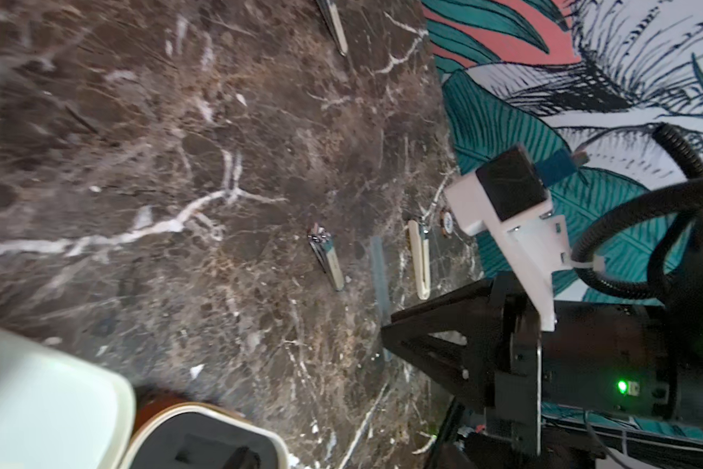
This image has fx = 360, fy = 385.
Need to know: does aligning with the clipper at [328, 262] require a leftward move of the jaws? Answer in JSON.
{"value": true}

How far is the clipper at [328, 262] beyond where the jaws currently end, along the gripper axis, in inches? Answer in JSON.
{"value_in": 7.7}

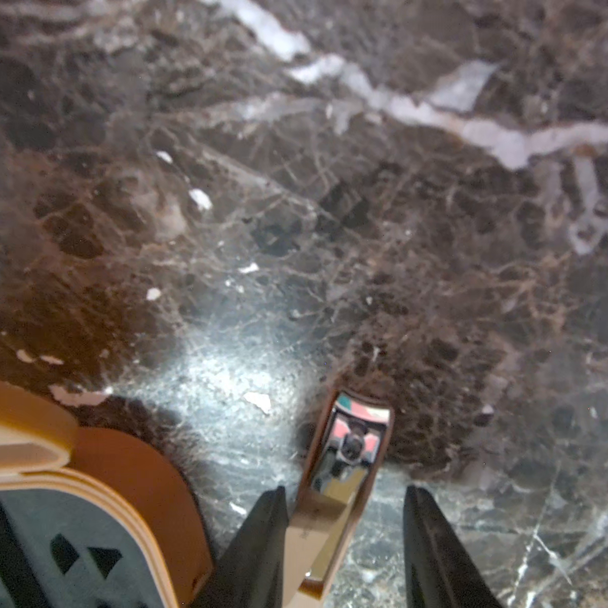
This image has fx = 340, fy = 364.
How far is the brown clipper at [350, 447] beyond where the jaws currently end, along the gripper axis, in inches? Answer in JSON.
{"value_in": 0.4}

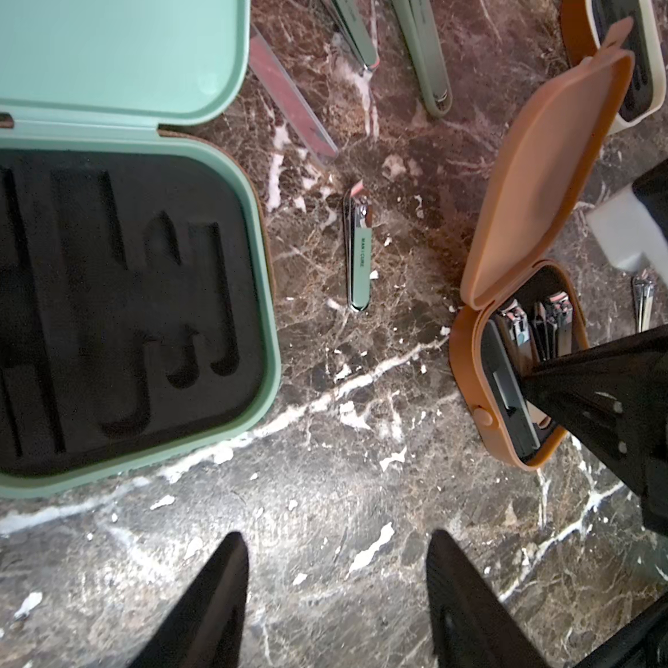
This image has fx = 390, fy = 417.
How far is the slim green metal clipper at [358, 255] beyond where the jaws currently end, along the gripper axis, in inches? Answer in JSON.
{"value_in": 4.9}

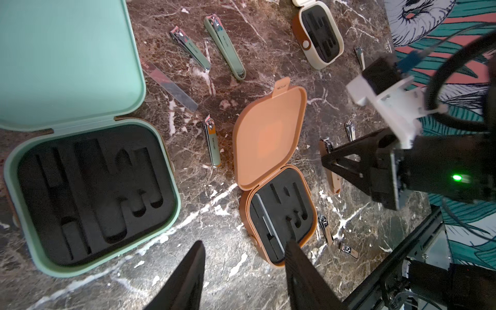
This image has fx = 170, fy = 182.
How far is the open mint case at [67, 67] beyond where the jaws currently end, along the gripper axis, in inches? Answer in JSON.
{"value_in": 3.2}

